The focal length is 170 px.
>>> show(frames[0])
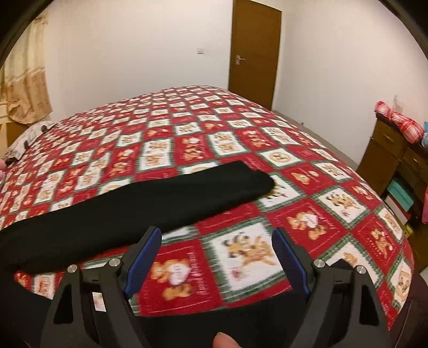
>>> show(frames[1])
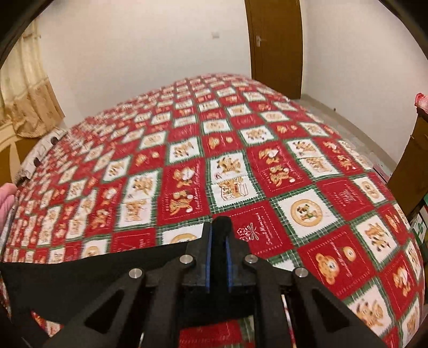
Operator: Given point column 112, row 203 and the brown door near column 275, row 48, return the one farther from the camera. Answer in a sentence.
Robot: The brown door near column 275, row 48 is the farther one.
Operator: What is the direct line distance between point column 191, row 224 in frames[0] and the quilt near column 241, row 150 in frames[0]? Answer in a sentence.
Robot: That's roughly 0.256 m.
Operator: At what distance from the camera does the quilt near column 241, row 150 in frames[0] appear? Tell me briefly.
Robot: Roughly 0.413 m from the viewpoint.
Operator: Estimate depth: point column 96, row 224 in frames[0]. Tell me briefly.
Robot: Roughly 0.211 m.
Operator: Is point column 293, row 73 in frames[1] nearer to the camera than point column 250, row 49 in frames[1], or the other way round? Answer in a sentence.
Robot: The nearer one is point column 250, row 49 in frames[1].
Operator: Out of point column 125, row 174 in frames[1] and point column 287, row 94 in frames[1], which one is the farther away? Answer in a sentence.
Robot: My answer is point column 287, row 94 in frames[1].
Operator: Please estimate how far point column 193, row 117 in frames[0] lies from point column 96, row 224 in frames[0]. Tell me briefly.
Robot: About 0.516 m apart.
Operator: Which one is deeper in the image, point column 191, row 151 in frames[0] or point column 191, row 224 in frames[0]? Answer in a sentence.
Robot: It would be point column 191, row 151 in frames[0].
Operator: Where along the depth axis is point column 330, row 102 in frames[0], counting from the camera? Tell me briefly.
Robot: Close to 1.478 m.
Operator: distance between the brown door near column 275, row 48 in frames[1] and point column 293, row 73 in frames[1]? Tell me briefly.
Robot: 0.495 m or so.
